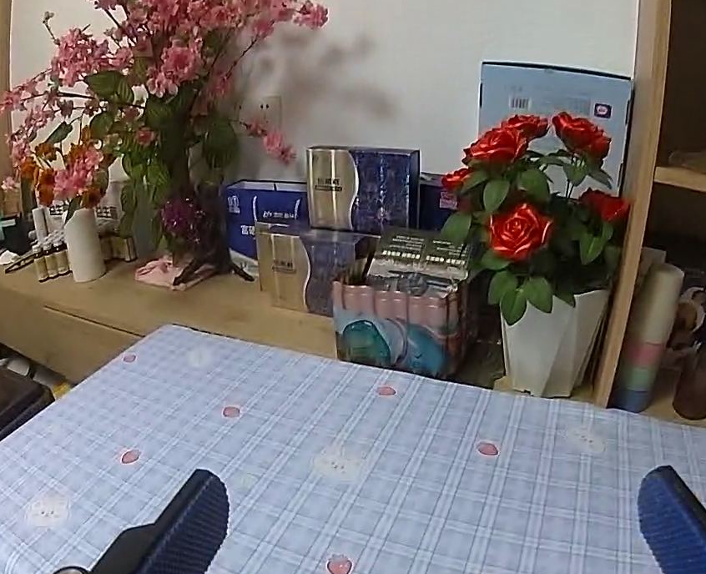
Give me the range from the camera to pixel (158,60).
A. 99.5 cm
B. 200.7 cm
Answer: A.
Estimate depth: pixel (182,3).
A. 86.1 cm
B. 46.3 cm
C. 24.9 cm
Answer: A.
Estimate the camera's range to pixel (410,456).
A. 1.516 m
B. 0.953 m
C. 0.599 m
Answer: C.
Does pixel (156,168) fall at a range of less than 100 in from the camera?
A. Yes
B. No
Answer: A.
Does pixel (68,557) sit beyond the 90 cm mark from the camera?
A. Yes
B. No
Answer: B.
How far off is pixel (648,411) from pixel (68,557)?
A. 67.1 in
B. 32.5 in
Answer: B.
